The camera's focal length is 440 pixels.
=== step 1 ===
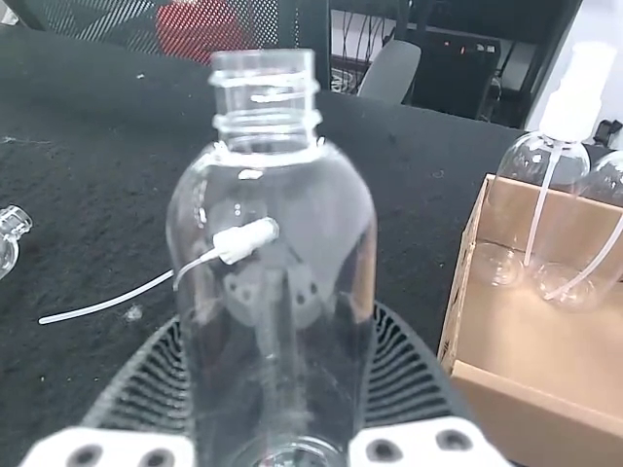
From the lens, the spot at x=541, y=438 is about 19 cm away.
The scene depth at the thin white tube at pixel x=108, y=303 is 25 cm.
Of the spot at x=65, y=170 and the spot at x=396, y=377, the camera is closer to the spot at x=396, y=377.
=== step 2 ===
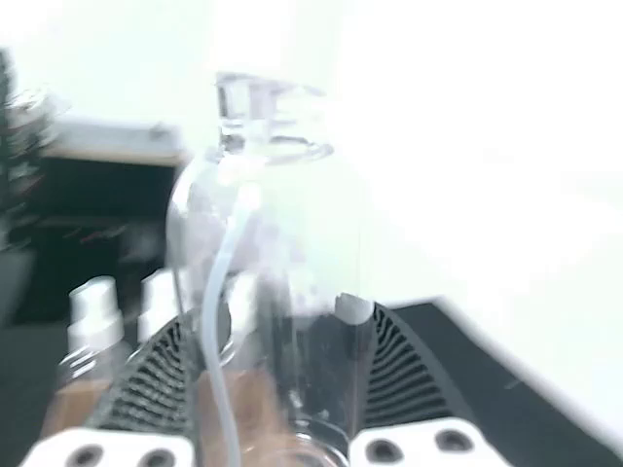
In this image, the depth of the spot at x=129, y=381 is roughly 9 cm.
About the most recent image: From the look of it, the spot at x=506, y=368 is 53 cm from the camera.
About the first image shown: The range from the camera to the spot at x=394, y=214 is 30 cm.
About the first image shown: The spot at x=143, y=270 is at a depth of 27 cm.
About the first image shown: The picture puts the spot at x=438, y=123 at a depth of 39 cm.
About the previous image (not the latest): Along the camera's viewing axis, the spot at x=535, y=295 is 27 cm out.
